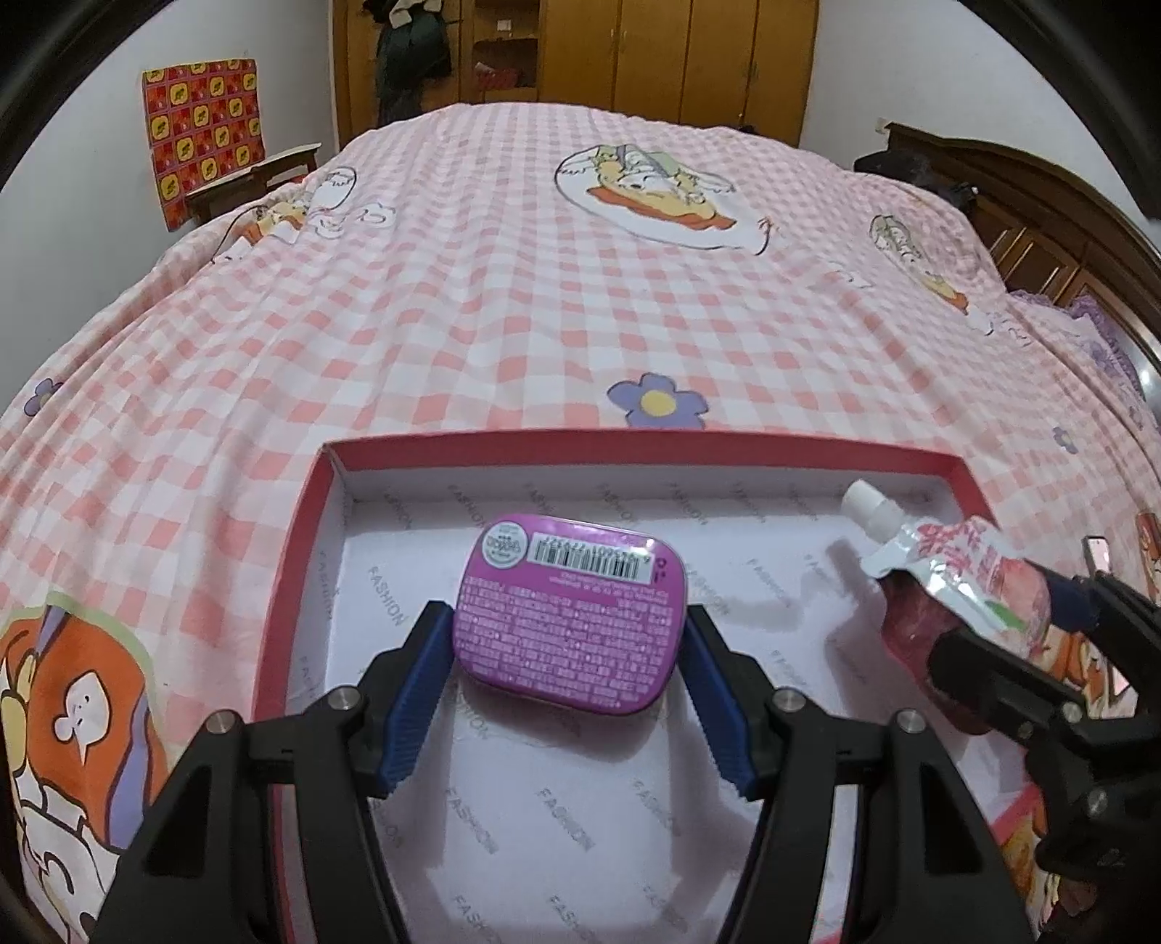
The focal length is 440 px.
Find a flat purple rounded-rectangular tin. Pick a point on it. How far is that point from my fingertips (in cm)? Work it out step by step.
Where the fingertips would meet: pixel (561, 613), depth: about 13.1 cm
Flat purple rounded-rectangular tin: pixel (572, 623), depth: about 10.1 cm
Forward = object depth - fingertip depth = 10.1 - 13.1 = -3.0 cm
Right of the fingertips: about 0.2 cm
Down from the fingertips: about -0.5 cm
Total distance = sqrt(forward^2 + right^2 + down^2) = sqrt((-3.0)^2 + 0.2^2 + (-0.5)^2) = 3.0 cm
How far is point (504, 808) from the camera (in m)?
0.10
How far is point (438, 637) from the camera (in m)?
0.10
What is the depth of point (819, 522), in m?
0.16
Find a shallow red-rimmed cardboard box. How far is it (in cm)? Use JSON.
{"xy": [305, 538], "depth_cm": 12.0}
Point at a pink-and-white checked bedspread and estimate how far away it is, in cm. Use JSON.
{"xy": [509, 291], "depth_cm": 26.7}
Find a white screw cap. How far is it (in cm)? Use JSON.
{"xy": [865, 502], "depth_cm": 13.2}
